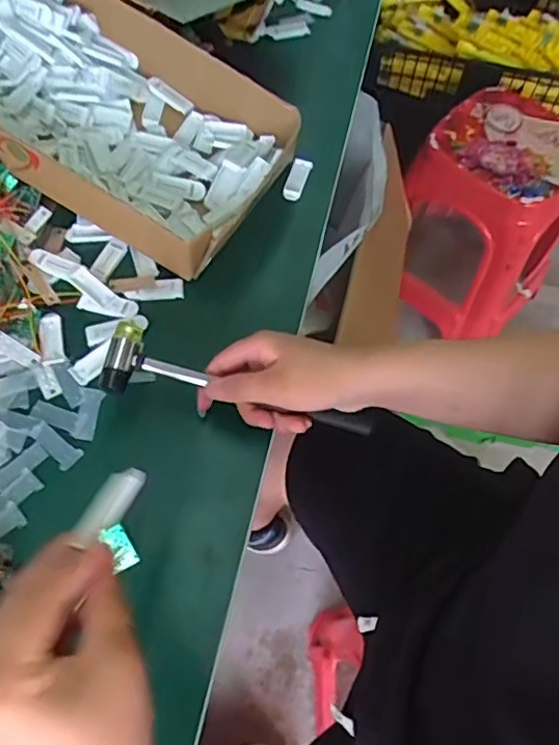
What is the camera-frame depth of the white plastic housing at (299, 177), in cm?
65.6
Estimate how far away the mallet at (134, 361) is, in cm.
50.3
